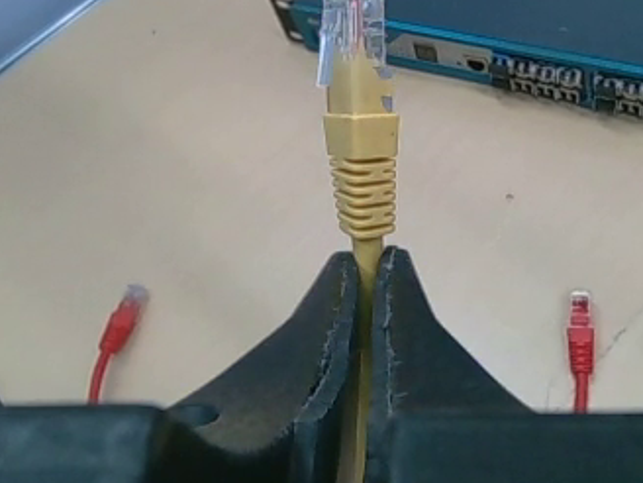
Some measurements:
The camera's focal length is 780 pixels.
Query: I'd like to know which is nearer the camera: the point at x=285, y=411 or the point at x=42, y=103.
Result: the point at x=285, y=411
Query: Give me the range from the camera to the point at x=310, y=28. (Unit: cm)
Result: 52.8 cm
Query: Do you think the point at x=549, y=295 or the point at x=93, y=112 is closer to the camera?
Result: the point at x=549, y=295
